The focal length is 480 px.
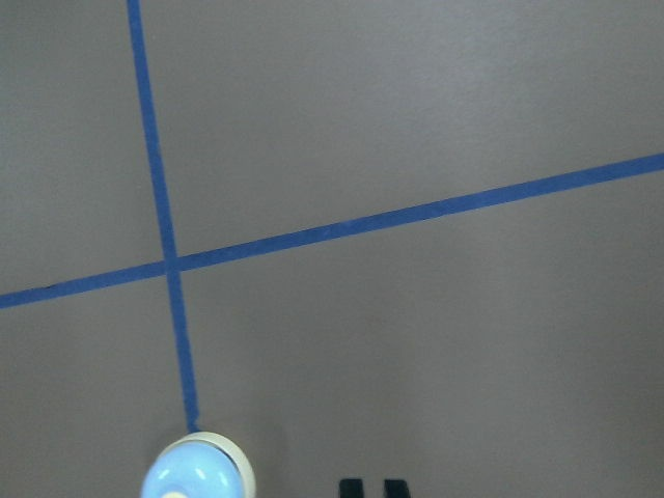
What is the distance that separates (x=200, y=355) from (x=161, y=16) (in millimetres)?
244

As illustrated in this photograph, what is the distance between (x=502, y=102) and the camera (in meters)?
0.302

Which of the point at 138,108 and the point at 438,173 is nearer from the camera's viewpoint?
the point at 438,173

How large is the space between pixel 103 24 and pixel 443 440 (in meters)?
0.372

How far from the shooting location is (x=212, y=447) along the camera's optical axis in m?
0.286

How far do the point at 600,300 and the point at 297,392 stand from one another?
18.9 centimetres

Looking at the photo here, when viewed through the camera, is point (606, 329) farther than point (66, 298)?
No

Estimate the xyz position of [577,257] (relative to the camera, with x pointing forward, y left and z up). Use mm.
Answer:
(284, -146, -6)

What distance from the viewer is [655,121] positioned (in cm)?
28.6

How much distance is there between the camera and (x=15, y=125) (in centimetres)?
35.5

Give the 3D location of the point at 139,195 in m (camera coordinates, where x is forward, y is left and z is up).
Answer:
(0.331, 0.133, 0.036)

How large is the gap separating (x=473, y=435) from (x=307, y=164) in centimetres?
19.5

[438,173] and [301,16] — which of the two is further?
[301,16]

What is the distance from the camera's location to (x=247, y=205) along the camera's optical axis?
31.9 cm

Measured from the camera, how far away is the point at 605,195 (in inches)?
11.28

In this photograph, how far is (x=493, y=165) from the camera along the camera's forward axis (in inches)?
11.71

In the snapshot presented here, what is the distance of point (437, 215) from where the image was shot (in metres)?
0.297

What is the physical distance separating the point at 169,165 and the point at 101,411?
0.563ft

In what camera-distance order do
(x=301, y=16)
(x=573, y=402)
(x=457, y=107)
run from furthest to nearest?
(x=301, y=16) → (x=457, y=107) → (x=573, y=402)

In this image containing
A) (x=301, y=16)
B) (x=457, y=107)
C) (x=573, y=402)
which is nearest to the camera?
(x=573, y=402)

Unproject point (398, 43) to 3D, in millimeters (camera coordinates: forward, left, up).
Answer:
(317, -44, 135)

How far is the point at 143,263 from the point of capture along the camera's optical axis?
1.065 ft

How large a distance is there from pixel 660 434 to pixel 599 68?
0.713 feet
